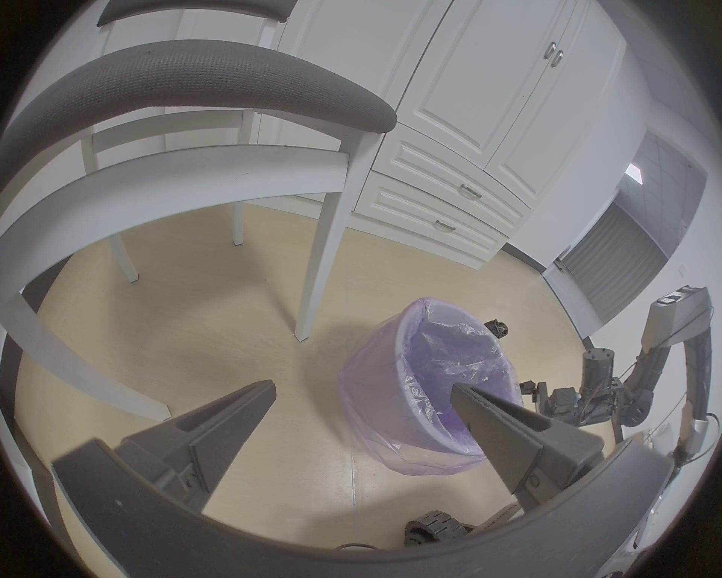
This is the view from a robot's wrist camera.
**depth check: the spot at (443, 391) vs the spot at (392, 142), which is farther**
the spot at (392, 142)

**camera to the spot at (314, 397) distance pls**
36.2 centimeters

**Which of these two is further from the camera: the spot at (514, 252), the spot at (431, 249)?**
the spot at (514, 252)

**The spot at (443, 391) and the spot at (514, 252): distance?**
199.4 centimeters

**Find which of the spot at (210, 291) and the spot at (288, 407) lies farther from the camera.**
the spot at (210, 291)

